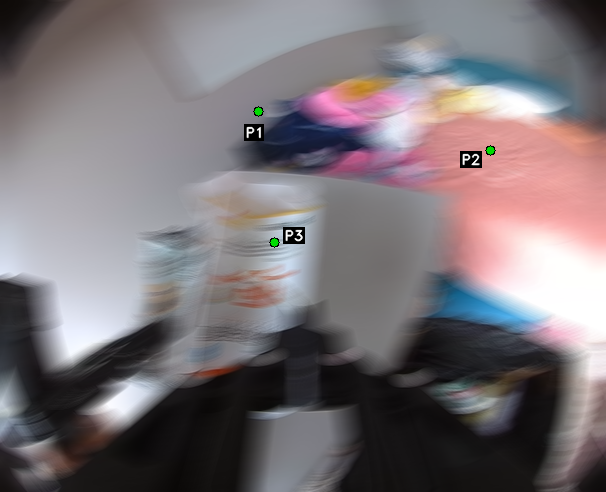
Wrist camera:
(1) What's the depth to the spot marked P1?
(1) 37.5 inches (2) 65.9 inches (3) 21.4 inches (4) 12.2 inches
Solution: (3)
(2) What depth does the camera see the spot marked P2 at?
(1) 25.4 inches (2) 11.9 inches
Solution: (1)
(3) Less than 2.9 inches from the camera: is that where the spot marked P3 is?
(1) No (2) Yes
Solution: (1)
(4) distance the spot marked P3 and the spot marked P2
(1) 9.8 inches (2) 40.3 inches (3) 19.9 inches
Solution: (2)
